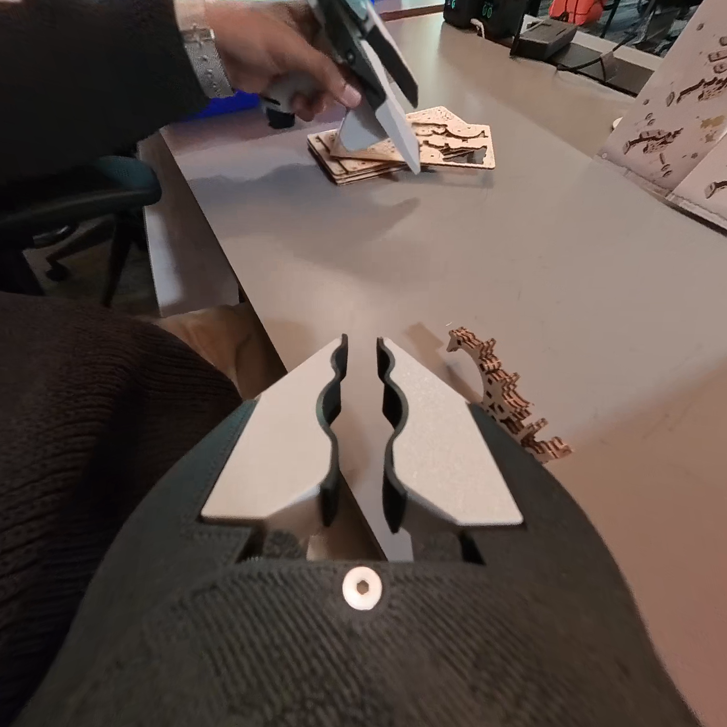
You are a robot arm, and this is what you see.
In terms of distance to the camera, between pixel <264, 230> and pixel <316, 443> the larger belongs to pixel <264, 230>.
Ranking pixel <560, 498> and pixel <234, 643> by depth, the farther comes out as pixel <560, 498>.
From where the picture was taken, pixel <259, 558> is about 61 mm away.
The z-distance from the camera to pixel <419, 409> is 91 mm.
